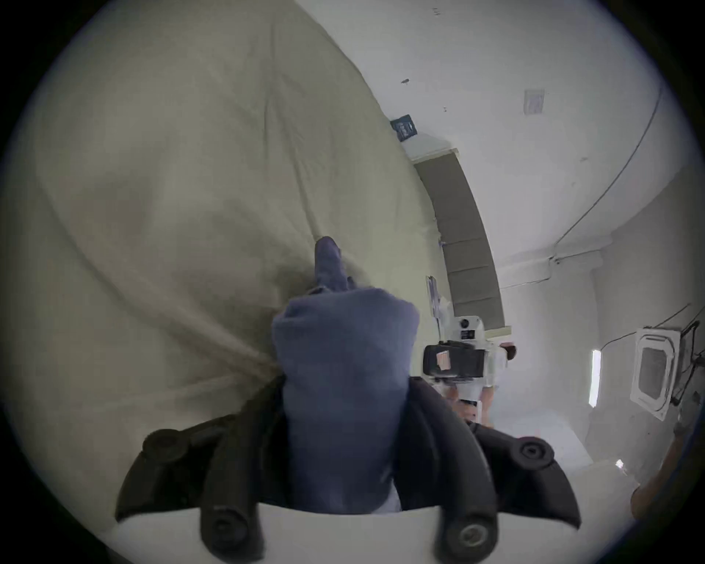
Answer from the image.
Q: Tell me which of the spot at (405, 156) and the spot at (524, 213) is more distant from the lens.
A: the spot at (524, 213)
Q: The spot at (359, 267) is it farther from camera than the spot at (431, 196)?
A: no
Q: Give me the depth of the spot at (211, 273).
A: 3.3 inches
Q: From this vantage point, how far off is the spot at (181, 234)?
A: 2.8 inches
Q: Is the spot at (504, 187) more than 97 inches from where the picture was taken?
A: no
